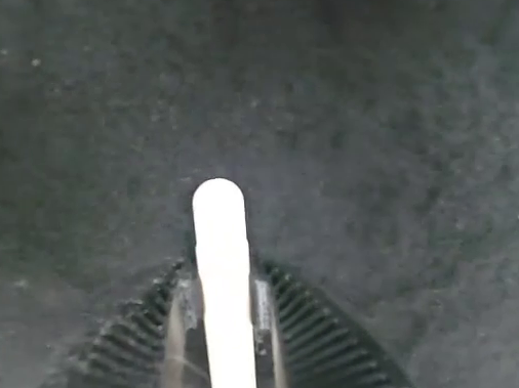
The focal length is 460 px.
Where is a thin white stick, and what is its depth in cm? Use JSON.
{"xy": [220, 219], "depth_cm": 11.6}
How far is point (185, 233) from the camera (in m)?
0.117
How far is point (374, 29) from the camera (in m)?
0.098
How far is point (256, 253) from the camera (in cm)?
11.7
